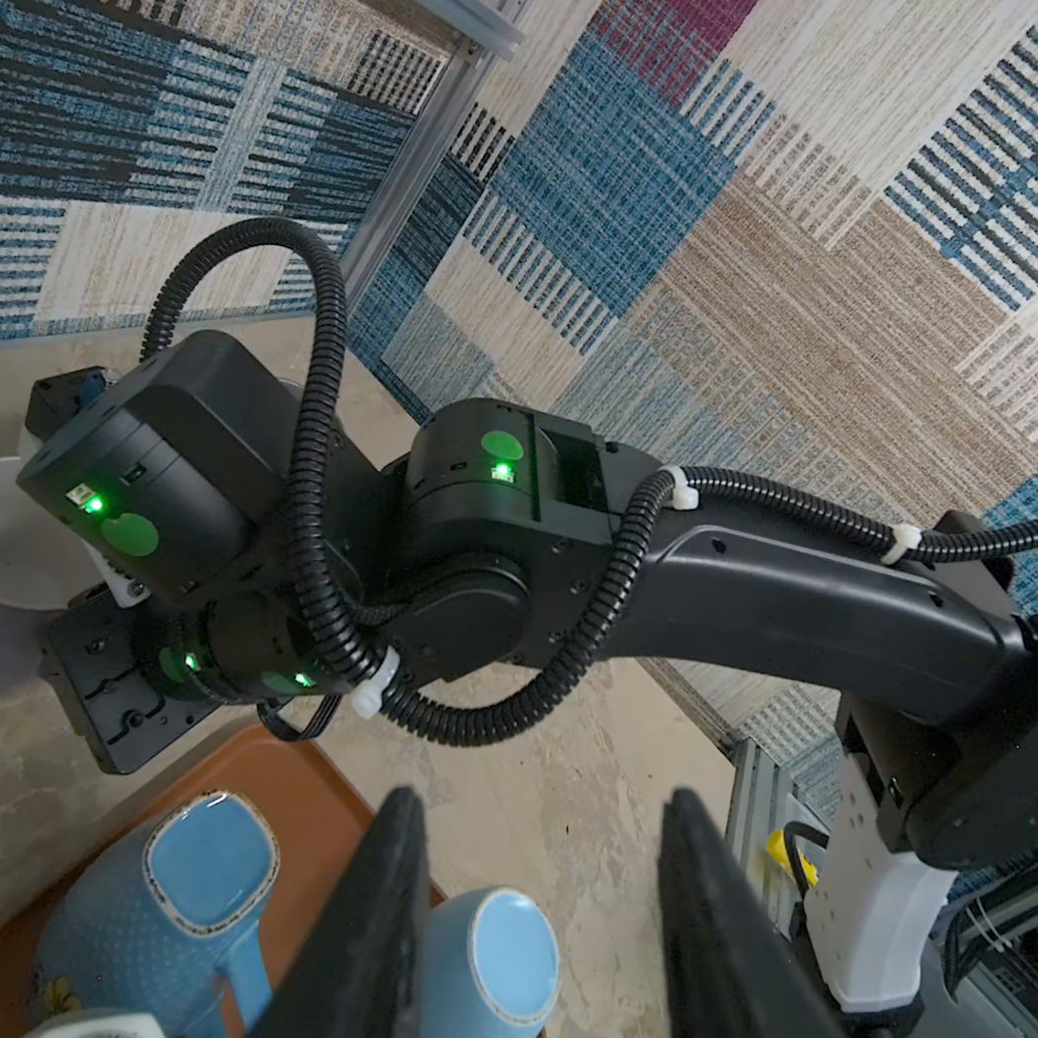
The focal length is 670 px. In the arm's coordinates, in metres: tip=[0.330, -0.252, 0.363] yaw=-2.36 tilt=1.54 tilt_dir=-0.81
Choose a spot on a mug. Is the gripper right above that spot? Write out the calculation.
Mug: at (155, 921)
Where the gripper would land: below the image
Offset right in the image ≈ -0.021 m
Offset up in the image ≈ 0.087 m
Image right, in the arm's axes = (cos(yaw), sin(yaw)) = (cos(-2.36), sin(-2.36)) = (-0.710, -0.704)
Image up, in the arm's axes = (-sin(yaw), cos(yaw)) = (0.704, -0.710)
Move = offset right · image right + offset up · image up = -0.021 · (-0.710, -0.704) + 0.087 · (0.704, -0.710) = (0.076, -0.047) m
Target = tip + move = (0.330, -0.252) + (0.076, -0.047) = (0.406, -0.299) m
Length of the move = √(0.076² + (-0.047)²) = 0.089 m
Lined up (within 0.02 m)? 0.089 ≥ 0.02, so no
